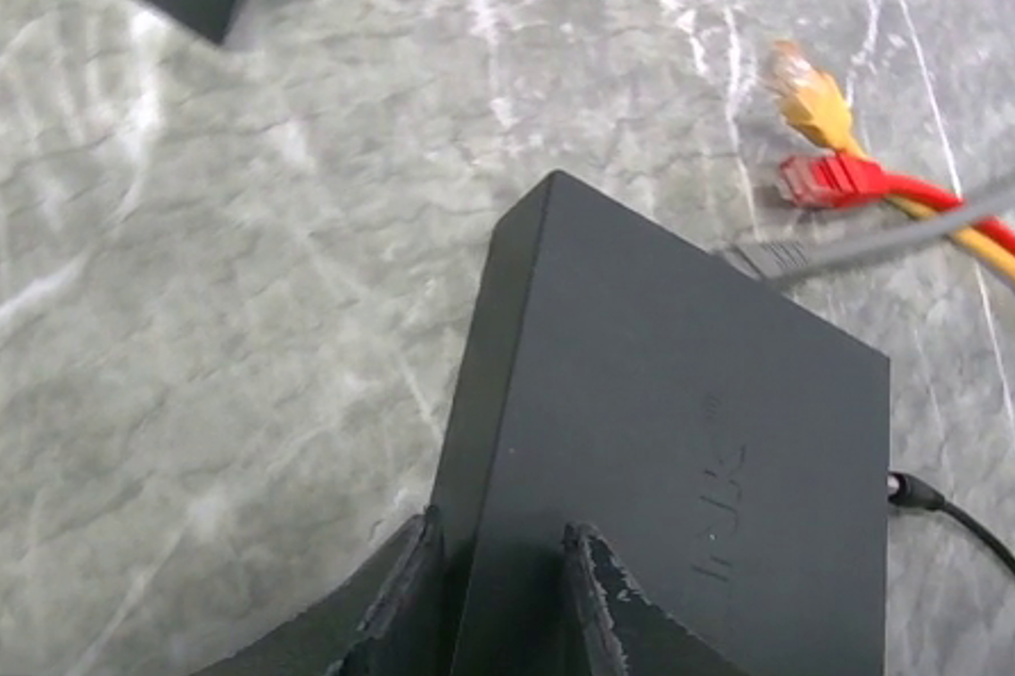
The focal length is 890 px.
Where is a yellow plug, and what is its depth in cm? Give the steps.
Pixel: (813, 110)
Edges: (772, 63), (857, 149)
Size in pixels = sqrt((857 - 772)**2 + (149 - 63)**2) = 121 px
Real size ~ 3.6 cm
Distance from the camera = focal length * real size / size in pixels = 890 * 3.6 / 121 = 26.5 cm
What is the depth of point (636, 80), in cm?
23.3
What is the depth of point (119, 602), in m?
0.138
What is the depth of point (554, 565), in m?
0.149
